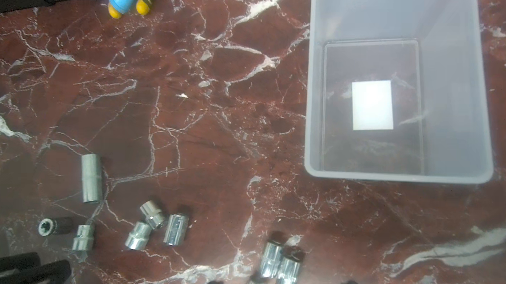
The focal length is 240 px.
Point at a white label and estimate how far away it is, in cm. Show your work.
Position in the image: (373, 112)
Edge pixels: (372, 81), (373, 129)
Size in pixels = √((373 - 372)² + (129 - 81)²) = 48 px
Actual size ≈ 4.5 cm
Distance from the camera = focal length × actual size / size in pixels = 240 × 4.5 / 48 = 22.5 cm
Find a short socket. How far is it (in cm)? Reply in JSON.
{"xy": [179, 220], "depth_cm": 22.7}
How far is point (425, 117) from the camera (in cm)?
22.0
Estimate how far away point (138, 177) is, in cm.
26.0
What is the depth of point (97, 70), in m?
0.295
